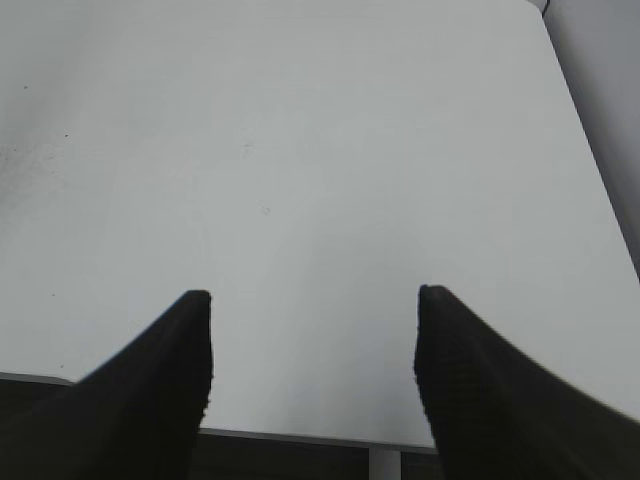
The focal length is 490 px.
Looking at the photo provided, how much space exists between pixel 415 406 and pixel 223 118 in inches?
12.65

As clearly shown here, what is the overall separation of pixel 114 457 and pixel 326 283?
32.3 centimetres

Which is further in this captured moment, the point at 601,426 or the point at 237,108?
the point at 237,108

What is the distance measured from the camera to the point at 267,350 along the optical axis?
35.2 centimetres

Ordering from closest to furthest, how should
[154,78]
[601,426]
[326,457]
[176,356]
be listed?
[601,426]
[176,356]
[326,457]
[154,78]

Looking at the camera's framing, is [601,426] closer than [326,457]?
Yes

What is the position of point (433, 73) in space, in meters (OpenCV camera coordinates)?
(0.124, -0.166, 0.551)

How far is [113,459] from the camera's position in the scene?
6.4cm

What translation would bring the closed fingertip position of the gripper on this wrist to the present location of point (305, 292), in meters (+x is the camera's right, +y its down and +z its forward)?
(-0.012, 0.029, 0.259)

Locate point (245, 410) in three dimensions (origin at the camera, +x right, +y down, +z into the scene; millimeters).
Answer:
(-51, 125, 327)

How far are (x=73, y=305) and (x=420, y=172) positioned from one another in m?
0.31

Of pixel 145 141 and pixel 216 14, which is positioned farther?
pixel 216 14

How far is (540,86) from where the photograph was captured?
546mm

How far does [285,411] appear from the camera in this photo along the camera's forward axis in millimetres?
328

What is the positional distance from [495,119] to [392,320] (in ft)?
0.85

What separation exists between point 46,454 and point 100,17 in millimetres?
629

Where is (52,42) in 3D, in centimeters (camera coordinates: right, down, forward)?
(-30.0, -19.9, 54.9)

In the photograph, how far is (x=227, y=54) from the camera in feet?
1.82

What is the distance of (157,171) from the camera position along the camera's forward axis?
0.45 metres

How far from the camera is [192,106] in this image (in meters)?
0.50

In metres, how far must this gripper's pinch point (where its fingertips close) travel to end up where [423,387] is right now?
0.03

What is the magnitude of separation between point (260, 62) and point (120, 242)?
0.26 meters

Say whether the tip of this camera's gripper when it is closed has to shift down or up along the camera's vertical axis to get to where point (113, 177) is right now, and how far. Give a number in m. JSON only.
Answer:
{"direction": "up", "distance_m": 0.065}

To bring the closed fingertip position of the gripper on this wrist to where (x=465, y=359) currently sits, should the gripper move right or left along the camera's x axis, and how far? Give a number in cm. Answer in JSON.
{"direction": "right", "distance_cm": 2.7}

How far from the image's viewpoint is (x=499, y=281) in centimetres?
39.3

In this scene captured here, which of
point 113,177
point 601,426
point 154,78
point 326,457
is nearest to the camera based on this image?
point 601,426

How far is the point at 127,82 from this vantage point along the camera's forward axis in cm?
51.6
